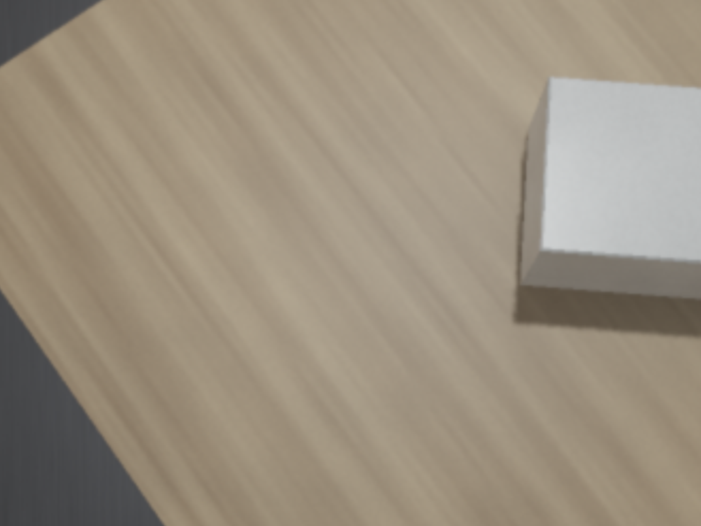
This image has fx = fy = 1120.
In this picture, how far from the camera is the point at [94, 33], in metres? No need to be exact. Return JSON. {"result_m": 0.21}
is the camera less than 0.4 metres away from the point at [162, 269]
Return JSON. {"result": true}
